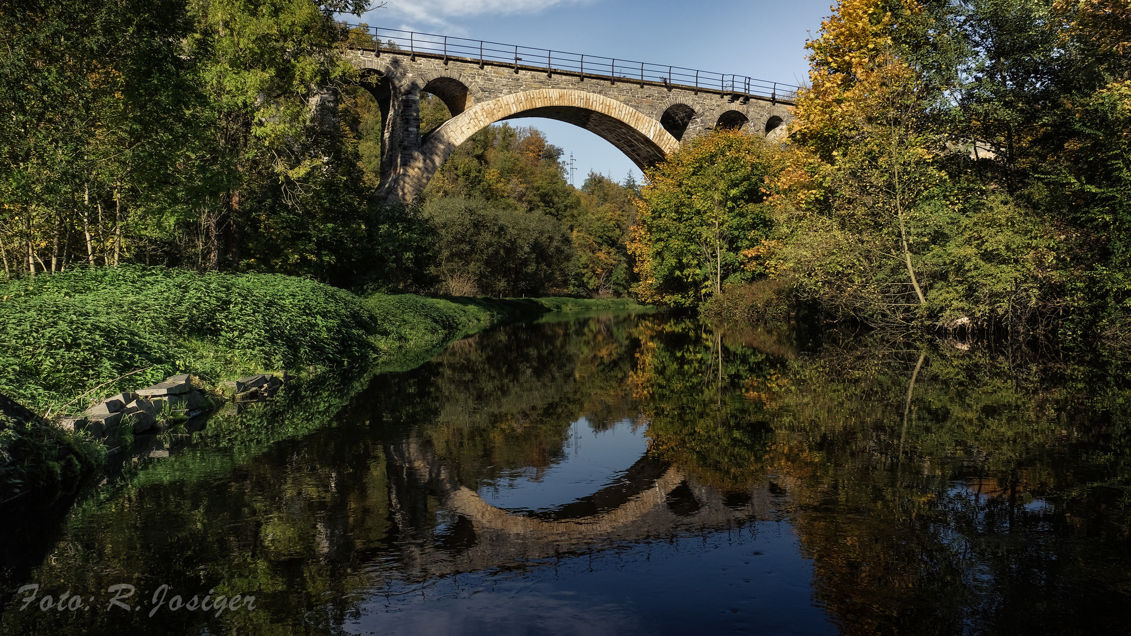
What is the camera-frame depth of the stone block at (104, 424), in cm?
753.5
